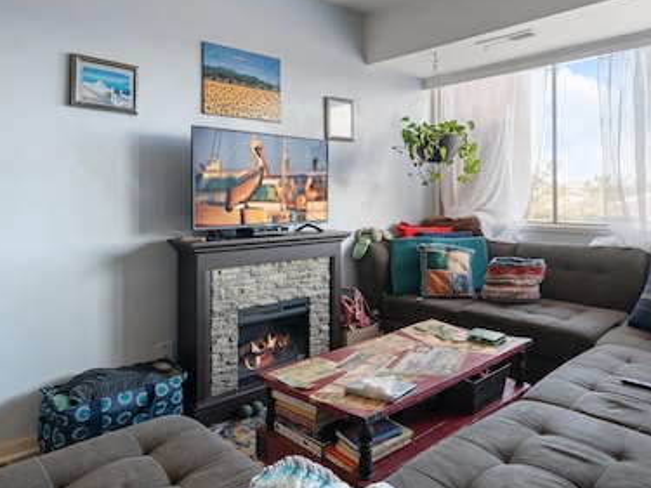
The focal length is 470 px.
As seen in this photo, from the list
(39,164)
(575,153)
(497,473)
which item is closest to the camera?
(497,473)

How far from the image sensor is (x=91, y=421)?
2.40 metres

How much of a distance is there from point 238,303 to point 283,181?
0.81 m

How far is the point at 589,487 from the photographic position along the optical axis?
1.17 metres

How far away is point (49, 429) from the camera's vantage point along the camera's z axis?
2.43m

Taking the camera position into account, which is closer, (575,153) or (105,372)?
(105,372)

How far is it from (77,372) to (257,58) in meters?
2.07

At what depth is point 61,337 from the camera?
265 cm

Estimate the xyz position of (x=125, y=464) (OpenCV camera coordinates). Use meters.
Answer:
(-0.51, 0.57, 1.42)

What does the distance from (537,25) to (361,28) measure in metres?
1.49

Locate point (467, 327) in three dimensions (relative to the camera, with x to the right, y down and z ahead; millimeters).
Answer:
(911, 516, 2895)

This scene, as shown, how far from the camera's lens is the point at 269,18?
316cm

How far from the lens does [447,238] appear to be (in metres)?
3.48

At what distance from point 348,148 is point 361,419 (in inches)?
97.3

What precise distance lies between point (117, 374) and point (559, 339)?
89.1 inches

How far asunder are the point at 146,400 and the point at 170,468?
1210mm

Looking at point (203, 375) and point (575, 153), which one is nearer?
point (203, 375)

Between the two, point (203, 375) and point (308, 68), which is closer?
point (203, 375)

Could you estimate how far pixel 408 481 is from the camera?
1.26 m

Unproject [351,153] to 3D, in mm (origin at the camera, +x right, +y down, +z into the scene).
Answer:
(230, -728, 3684)

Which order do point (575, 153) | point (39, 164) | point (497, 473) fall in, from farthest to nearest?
point (575, 153) > point (39, 164) > point (497, 473)

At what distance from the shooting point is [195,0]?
286 cm

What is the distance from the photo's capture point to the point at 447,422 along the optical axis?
6.23ft
